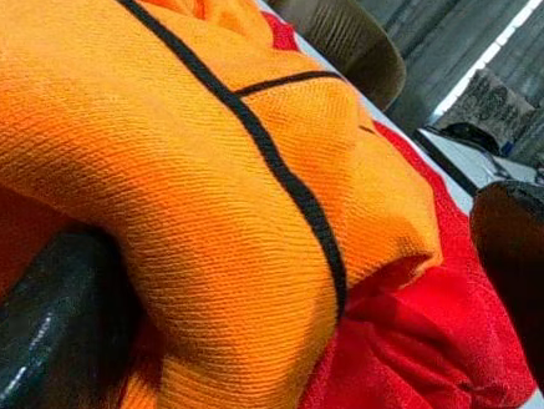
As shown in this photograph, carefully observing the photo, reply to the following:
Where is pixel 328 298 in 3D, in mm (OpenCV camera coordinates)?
(10, 16, 87)

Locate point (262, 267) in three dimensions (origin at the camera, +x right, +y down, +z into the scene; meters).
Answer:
(-0.002, 0.010, 0.079)

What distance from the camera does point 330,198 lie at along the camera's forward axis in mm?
101

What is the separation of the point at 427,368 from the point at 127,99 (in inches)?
6.49

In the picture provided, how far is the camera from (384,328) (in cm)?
19.5

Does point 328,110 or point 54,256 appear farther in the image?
point 328,110

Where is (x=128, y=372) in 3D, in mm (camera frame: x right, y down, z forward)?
(-22, 26, 80)

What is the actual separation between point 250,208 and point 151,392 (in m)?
0.032

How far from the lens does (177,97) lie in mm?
89

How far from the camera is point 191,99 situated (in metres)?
0.092

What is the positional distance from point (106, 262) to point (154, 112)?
0.026m

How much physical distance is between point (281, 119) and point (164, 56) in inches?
1.07

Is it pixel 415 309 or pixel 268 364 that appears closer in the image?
pixel 268 364

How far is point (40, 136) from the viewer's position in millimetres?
72

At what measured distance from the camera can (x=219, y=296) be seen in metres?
0.076

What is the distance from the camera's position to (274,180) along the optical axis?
91 mm

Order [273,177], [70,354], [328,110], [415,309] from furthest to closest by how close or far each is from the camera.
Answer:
[415,309] → [328,110] → [273,177] → [70,354]

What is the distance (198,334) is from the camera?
0.250 feet

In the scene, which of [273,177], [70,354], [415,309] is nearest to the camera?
[70,354]

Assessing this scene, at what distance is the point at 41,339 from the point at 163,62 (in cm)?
5.5

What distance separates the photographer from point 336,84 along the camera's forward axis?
12.3cm

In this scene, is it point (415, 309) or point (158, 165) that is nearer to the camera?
point (158, 165)

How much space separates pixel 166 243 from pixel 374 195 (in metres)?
0.051
